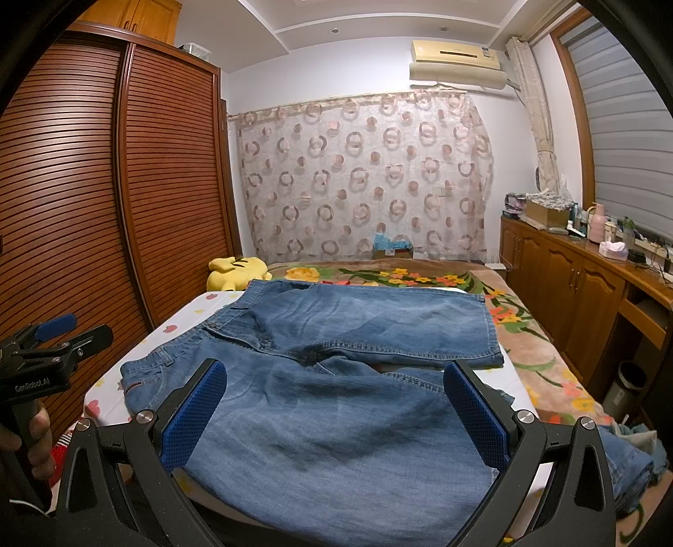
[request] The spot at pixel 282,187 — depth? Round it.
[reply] 89 inches
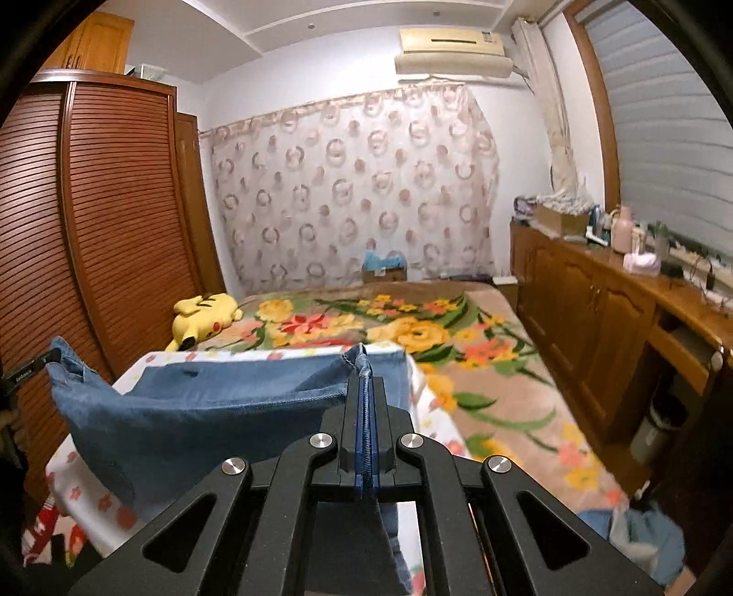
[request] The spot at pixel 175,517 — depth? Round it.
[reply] 2 inches
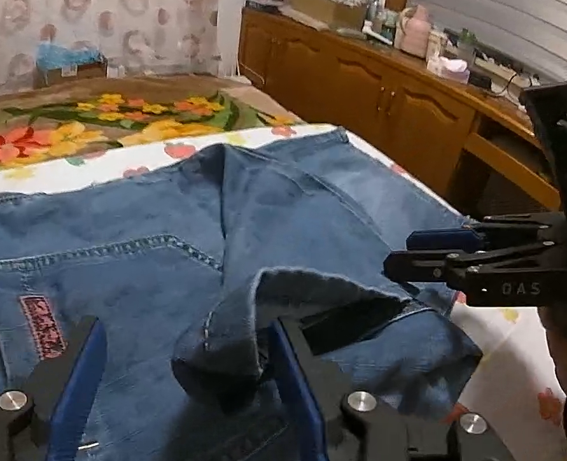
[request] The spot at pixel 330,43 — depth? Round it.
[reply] 66 inches
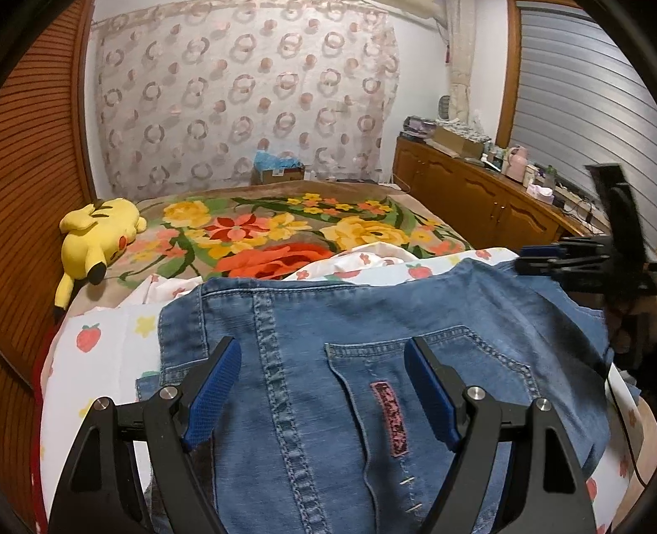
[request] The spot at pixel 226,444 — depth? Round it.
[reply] 4 inches
